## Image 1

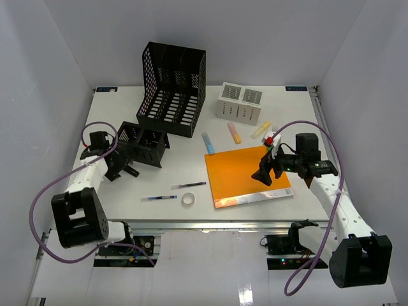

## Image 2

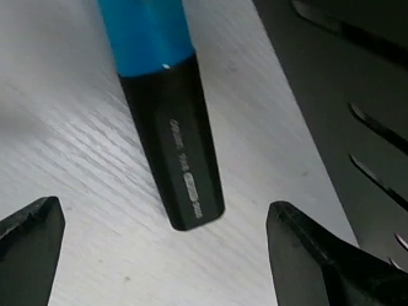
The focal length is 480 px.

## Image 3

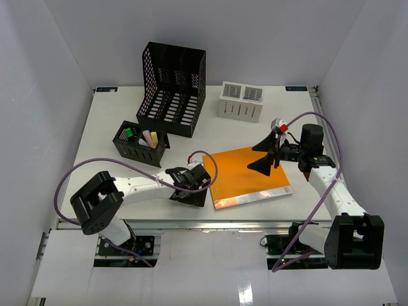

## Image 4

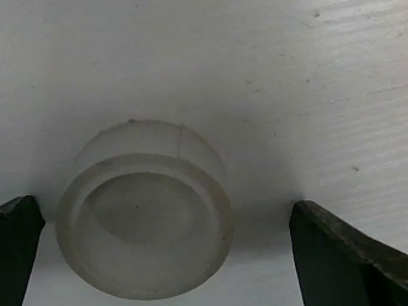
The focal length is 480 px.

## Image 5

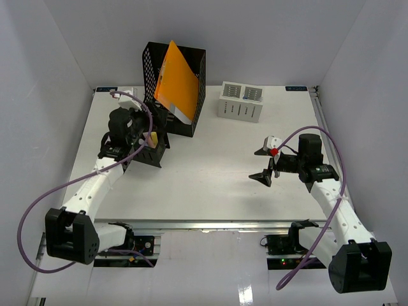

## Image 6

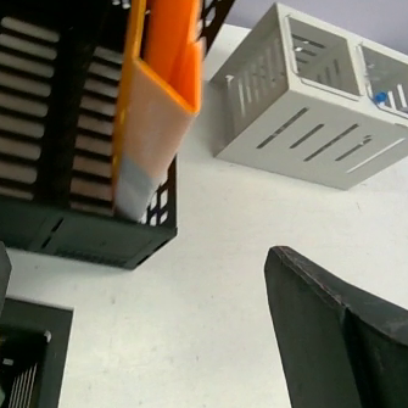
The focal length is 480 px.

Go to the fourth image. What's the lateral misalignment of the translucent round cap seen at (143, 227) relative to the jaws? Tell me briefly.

Looks like 0.6 cm to the left.

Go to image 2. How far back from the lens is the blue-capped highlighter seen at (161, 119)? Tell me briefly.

16.7 cm from the camera.

